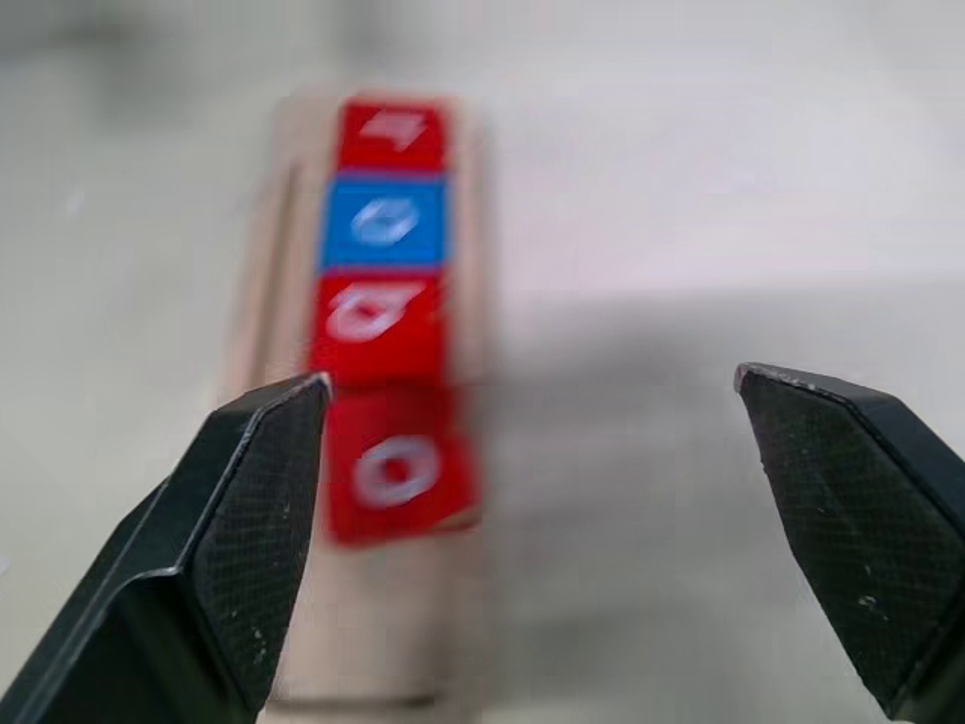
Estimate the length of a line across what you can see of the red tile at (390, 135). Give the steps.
Actual size ≈ 3.1 cm
Edge pixels: (340, 134), (444, 138)
Size in pixels = sqrt((444 - 340)^2 + (138 - 134)^2) = 104 px
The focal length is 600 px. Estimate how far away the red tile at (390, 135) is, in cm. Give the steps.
Distance = focal length * actual size / size in pixels = 600 * 3.1 / 104 = 17.9 cm
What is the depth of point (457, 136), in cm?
18.4
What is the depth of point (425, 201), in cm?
16.5
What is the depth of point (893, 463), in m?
0.066
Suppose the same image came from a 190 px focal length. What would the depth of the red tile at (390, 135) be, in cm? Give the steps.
Distance = focal length * actual size / size in pixels = 190 * 3.1 / 104 = 5.7 cm
